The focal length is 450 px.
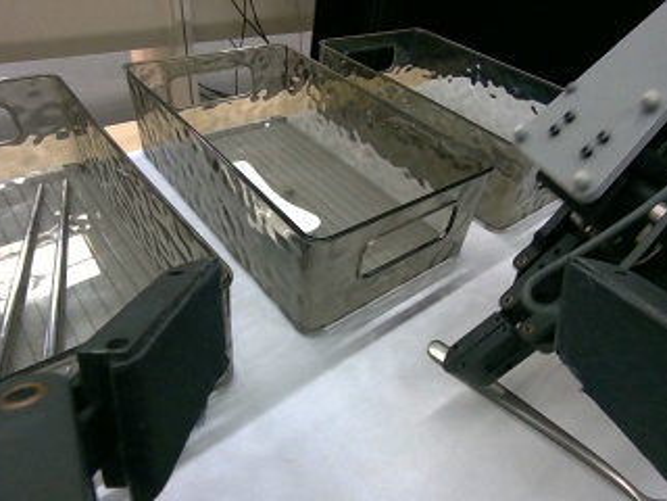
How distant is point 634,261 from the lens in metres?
0.17

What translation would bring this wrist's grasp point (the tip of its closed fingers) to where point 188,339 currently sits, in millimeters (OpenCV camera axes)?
(-41, 8, -33)

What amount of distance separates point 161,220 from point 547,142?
198 millimetres

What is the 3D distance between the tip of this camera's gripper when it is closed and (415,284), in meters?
0.21

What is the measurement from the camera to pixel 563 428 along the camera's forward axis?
0.792 feet

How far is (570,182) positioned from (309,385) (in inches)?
6.56

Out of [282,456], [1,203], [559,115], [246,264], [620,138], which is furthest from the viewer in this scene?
[1,203]

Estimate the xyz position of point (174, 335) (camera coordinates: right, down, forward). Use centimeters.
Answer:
(-2.6, 1.4, 7.5)

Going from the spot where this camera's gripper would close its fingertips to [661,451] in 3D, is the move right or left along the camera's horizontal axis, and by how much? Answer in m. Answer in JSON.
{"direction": "right", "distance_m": 0.036}

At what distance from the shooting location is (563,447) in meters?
0.23

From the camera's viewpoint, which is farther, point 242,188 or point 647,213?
point 242,188

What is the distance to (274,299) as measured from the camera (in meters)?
0.29

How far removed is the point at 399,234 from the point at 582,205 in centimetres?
19.0

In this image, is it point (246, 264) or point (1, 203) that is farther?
point (1, 203)

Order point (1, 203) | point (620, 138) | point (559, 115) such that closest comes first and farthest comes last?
point (620, 138)
point (559, 115)
point (1, 203)

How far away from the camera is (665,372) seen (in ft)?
0.22

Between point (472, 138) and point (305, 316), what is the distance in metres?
0.20

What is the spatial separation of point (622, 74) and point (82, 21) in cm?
112.5

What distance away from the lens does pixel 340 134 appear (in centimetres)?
41.8

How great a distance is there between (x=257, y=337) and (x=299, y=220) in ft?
0.31

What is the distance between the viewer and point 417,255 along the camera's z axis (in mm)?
299

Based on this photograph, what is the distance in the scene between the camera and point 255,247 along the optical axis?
0.28 m

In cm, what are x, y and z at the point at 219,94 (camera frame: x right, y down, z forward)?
(-10.7, -14.7, 43.4)

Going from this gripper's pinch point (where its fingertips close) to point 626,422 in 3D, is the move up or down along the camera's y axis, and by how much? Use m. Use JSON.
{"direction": "down", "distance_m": 0.022}

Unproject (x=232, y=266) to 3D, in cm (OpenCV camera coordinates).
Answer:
(-6.9, 1.1, 31.6)

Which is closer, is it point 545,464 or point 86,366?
point 86,366

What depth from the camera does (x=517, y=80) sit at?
0.46 metres
